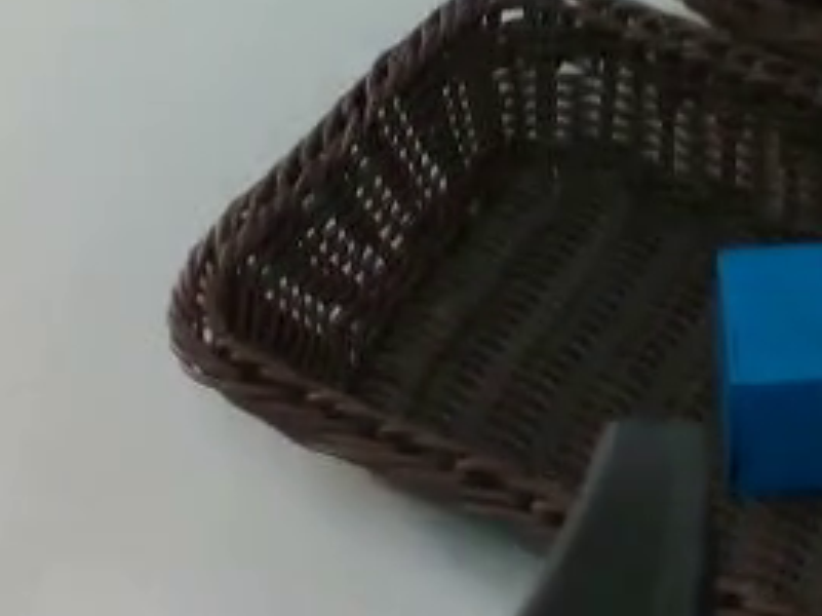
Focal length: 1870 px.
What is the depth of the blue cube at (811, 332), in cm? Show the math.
Physical span ≈ 7.0 cm
Edge pixels: (806, 243), (821, 489)
Span in the image = √((821 − 806)² + (489 − 243)²) = 246 px
Depth = focal length × physical span ÷ span in the image = 1870 × 7.0 ÷ 246 = 53.2 cm
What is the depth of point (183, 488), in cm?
56.1
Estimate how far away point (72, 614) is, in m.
0.53
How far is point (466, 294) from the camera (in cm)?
59.6
